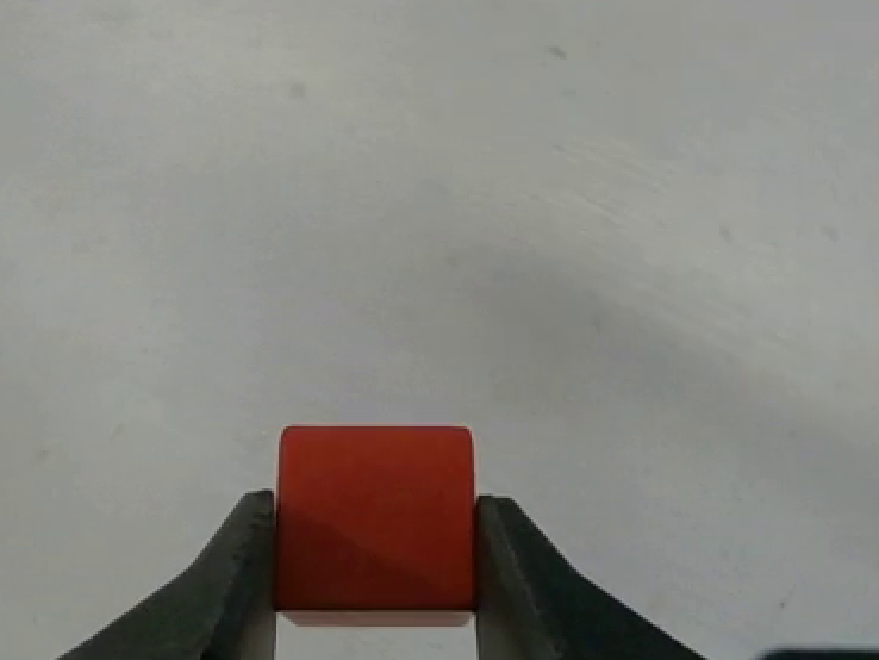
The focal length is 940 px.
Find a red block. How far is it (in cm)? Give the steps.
Position in the image: (375, 518)
Edges: (375, 427), (375, 608)
Size in the image = 608 - 427 = 181 px
True size ≈ 2.7 cm
Depth = focal length * true size / size in the image = 940 * 2.7 / 181 = 14.0 cm
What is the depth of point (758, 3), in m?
0.24
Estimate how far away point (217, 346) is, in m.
0.28
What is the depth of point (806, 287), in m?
0.25
